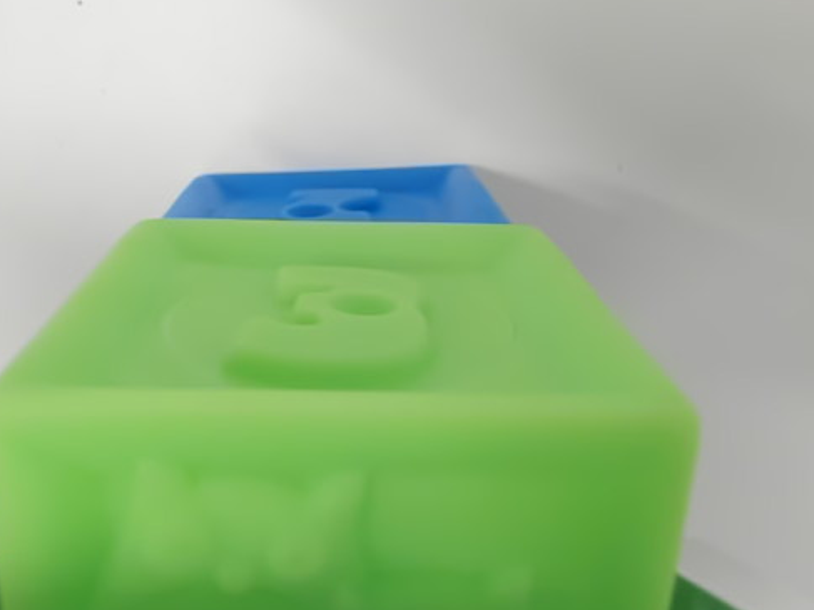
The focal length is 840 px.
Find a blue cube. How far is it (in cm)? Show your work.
Location: (448, 193)
Opposite edges: (186, 189), (489, 195)
Size in the image = √((489 - 186)² + (195 - 189)²) = 303 px
True size ≈ 5.5 cm
Depth = focal length × true size / size in the image = 840 × 5.5 / 303 = 15.2 cm
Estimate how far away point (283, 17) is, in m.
0.156
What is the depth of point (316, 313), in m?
0.086
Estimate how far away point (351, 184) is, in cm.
16.1
